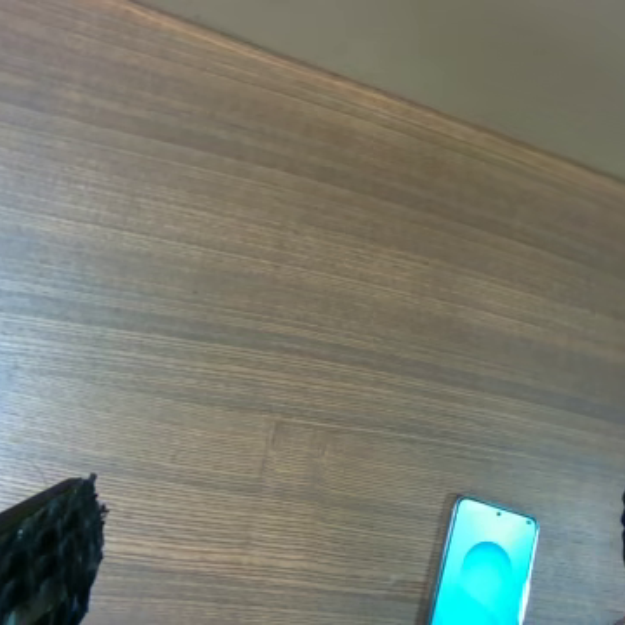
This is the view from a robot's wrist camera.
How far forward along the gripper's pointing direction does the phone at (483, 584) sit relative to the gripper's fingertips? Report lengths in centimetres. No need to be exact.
21

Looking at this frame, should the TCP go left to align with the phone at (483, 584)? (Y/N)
N

